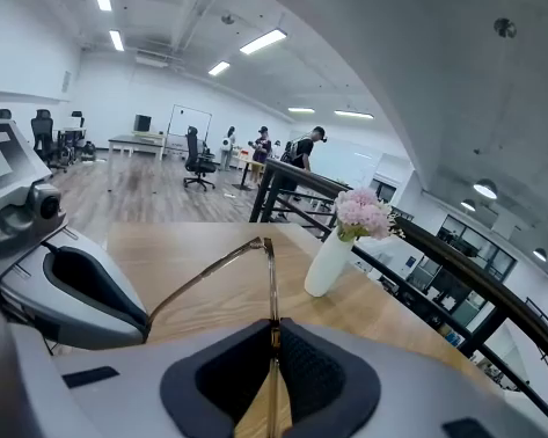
Along the camera's viewing axis, the surface at [340, 144] is 486 cm out.
Of the surface at [182, 126] and the surface at [308, 117], the camera is farther from the surface at [308, 117].
The Euclidean distance from the surface at [436, 283] to the surface at [216, 137] measures 835 cm.
The real-world distance between the surface at [182, 126] and the surface at [308, 117] is approximately 396 cm.
